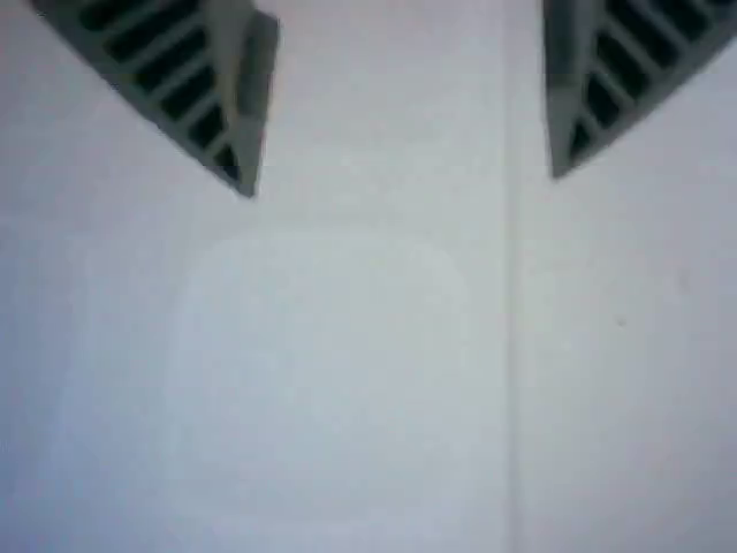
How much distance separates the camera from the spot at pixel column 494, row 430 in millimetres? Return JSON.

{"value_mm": 232}

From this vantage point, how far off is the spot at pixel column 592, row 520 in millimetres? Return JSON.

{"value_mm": 242}

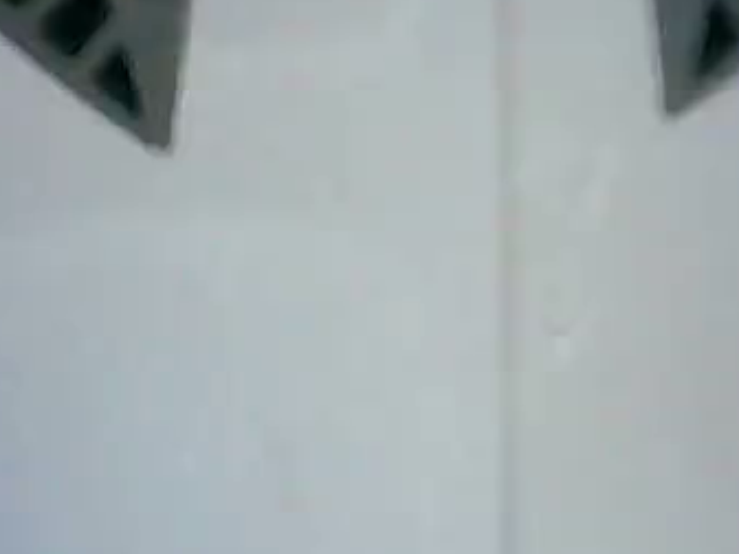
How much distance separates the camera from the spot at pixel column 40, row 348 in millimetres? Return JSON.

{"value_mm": 237}

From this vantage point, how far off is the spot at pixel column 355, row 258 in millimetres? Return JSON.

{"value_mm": 238}

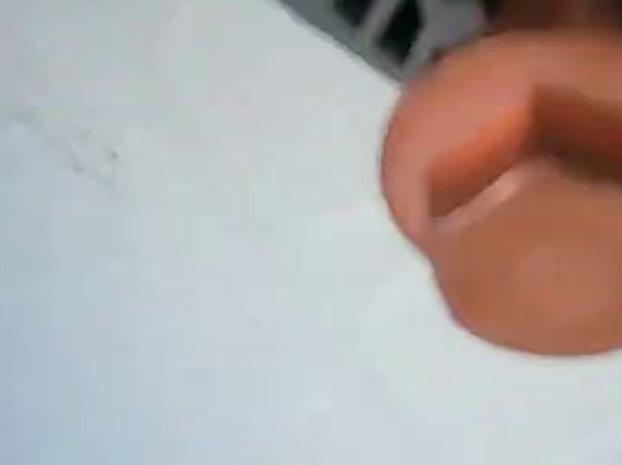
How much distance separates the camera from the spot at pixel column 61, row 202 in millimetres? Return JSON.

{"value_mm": 242}

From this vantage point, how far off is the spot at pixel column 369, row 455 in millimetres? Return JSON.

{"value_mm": 239}

